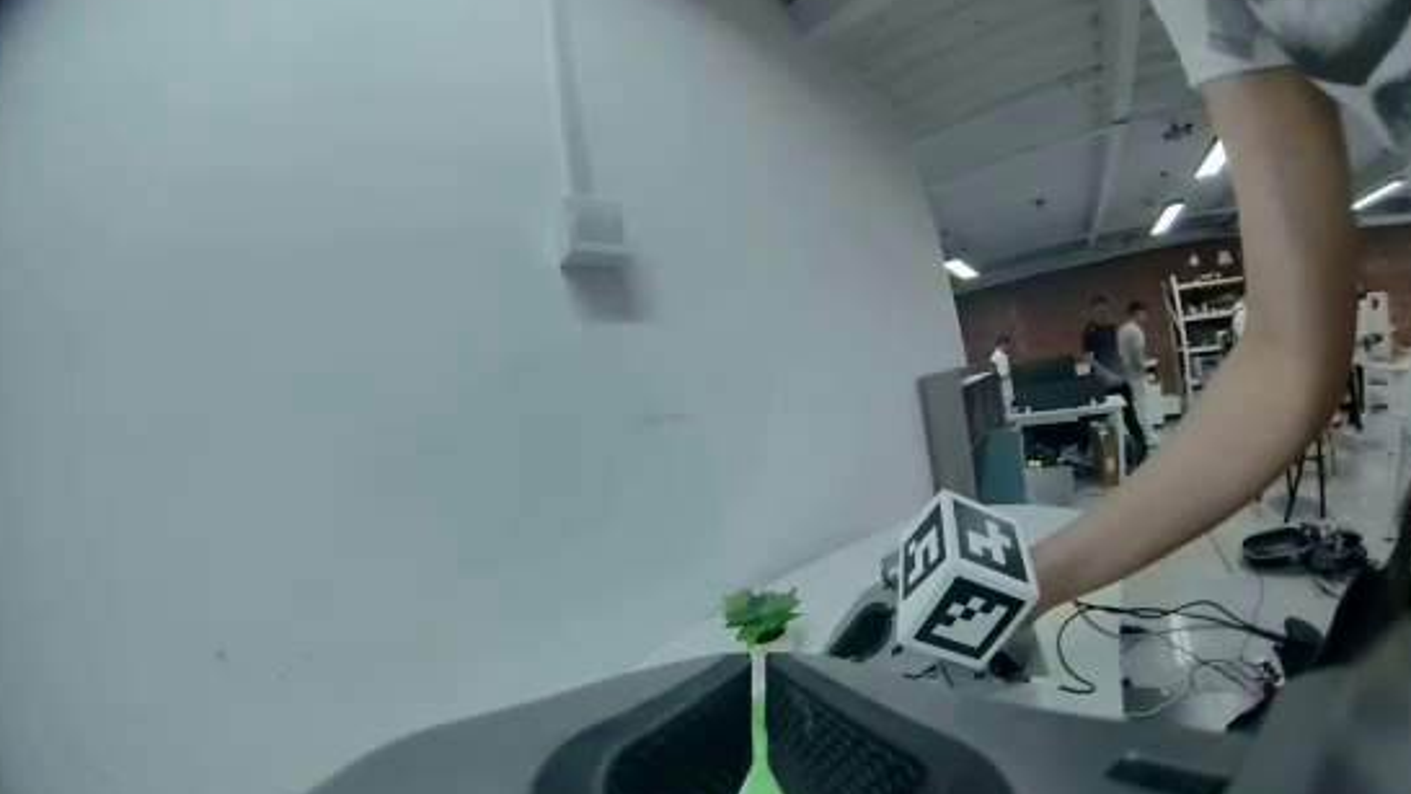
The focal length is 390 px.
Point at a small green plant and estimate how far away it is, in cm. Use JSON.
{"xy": [761, 619], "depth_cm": 41.9}
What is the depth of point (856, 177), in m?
1.13
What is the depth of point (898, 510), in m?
1.10
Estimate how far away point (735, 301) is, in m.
0.68
